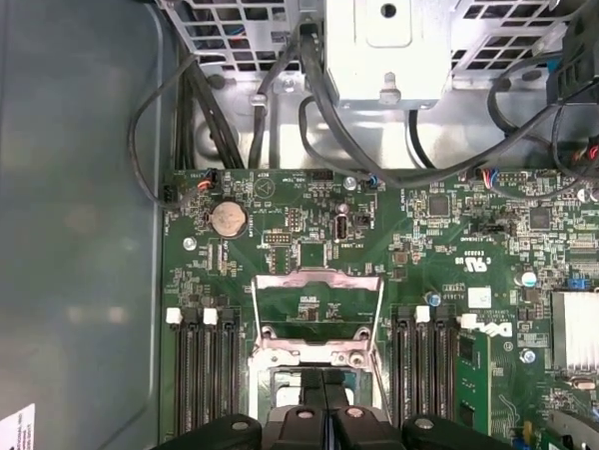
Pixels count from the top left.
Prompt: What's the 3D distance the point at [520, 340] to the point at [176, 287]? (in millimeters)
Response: 201 mm.

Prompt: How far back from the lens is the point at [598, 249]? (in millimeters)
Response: 225 mm.

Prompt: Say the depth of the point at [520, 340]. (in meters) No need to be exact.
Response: 0.22 m.

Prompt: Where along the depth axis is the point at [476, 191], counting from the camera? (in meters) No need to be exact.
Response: 0.23 m.

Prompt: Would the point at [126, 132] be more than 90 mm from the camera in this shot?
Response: Yes.

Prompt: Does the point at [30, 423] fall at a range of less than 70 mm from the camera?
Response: No.

